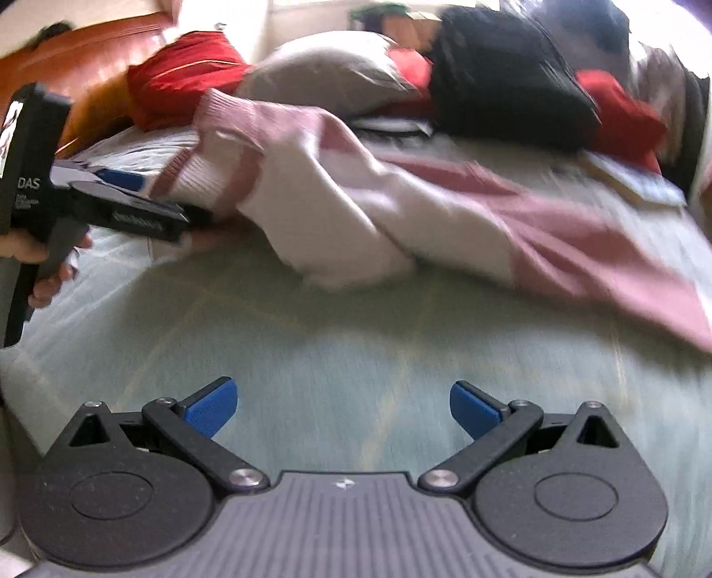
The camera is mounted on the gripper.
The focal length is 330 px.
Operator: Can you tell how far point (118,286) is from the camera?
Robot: about 25.9 cm
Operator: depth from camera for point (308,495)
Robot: about 5.2 cm
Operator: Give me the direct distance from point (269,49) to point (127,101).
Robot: about 157.0 cm
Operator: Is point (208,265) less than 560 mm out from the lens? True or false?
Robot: true
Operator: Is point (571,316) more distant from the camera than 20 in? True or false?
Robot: false
